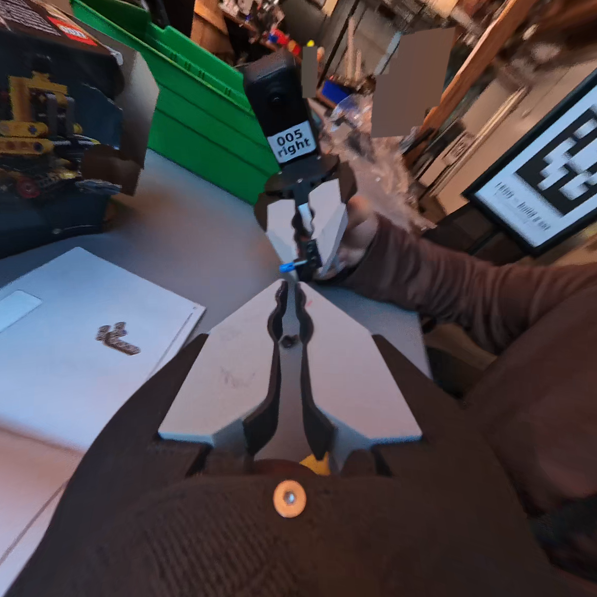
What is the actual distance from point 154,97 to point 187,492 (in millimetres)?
234

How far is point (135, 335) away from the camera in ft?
0.58

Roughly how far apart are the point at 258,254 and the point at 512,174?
66.0cm

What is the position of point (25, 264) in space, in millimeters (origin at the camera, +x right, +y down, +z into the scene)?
(-177, -21, 174)

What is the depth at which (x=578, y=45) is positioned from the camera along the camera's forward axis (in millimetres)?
3967

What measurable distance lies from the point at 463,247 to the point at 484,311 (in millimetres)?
980

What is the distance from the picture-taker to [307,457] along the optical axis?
0.18 metres

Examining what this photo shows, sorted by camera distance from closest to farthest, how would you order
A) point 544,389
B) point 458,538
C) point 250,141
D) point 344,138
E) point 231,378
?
point 458,538 → point 231,378 → point 544,389 → point 250,141 → point 344,138

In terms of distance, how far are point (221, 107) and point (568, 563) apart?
0.50 metres

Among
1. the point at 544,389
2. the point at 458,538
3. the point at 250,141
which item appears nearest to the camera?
the point at 458,538

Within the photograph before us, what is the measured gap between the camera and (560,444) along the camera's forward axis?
231 millimetres

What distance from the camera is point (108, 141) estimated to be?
16.9cm

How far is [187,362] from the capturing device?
8.3 cm

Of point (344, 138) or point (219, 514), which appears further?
point (344, 138)

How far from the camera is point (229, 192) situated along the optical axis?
38.1 cm

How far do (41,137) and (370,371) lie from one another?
0.20 m

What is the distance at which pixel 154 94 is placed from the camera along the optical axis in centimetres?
18.7

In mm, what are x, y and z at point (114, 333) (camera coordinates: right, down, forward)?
(-117, 23, 170)

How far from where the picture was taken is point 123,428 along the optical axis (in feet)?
0.21

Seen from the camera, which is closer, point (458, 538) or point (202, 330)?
point (458, 538)

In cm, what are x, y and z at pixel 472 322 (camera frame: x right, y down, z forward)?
(24.0, 3.4, 38.1)

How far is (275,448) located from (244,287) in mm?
146

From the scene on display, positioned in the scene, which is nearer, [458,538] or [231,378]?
[458,538]
